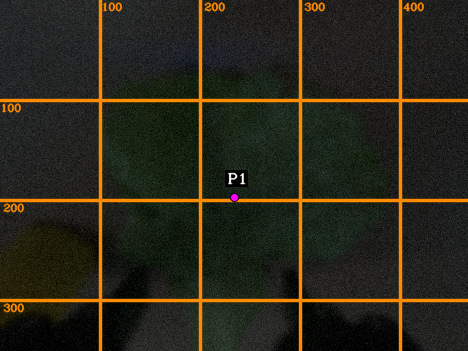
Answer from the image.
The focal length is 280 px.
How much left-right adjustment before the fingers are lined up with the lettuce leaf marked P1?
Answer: Right: 1.0 centimetres
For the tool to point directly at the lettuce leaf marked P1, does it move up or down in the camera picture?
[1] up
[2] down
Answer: 1
